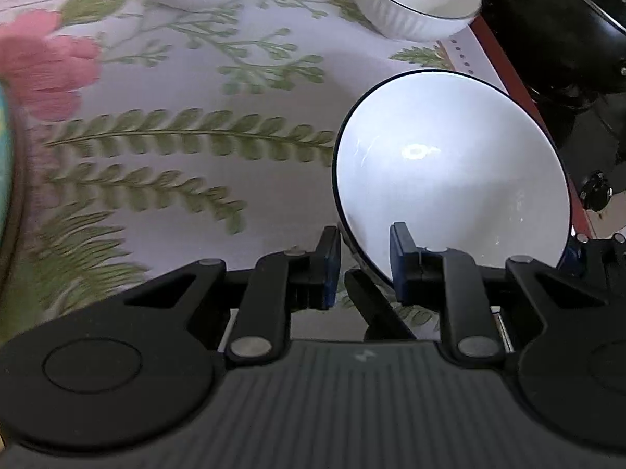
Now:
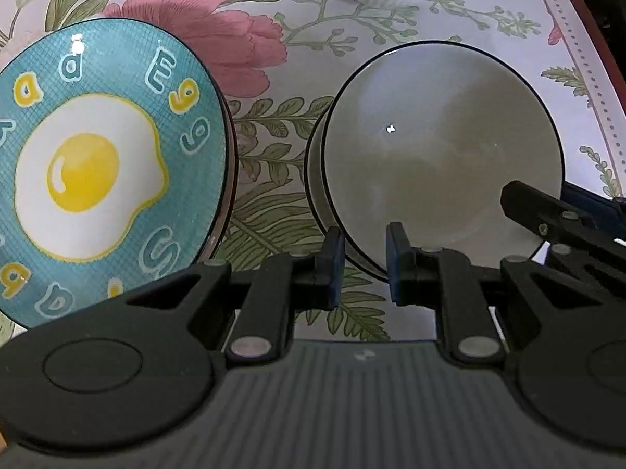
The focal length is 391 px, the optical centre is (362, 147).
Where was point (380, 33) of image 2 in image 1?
[196, 37]
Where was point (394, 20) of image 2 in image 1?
[214, 21]
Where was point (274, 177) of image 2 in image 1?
[78, 198]
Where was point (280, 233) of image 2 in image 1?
[83, 255]
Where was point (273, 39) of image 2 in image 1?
[90, 59]
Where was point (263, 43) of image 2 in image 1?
[80, 65]
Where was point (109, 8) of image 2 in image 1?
out of view
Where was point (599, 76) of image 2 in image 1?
[471, 54]
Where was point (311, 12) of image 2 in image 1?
[131, 27]
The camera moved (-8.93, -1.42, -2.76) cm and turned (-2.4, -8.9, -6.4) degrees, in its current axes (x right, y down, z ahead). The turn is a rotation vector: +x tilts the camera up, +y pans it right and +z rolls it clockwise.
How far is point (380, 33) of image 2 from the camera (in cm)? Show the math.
Match in image 1: (196, 37)
Lens distortion: too large to triangulate
Estimated depth ~ 31.8 cm
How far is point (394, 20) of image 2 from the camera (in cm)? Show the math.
Match in image 1: (214, 21)
Lens distortion: too large to triangulate
Estimated depth ~ 32.9 cm
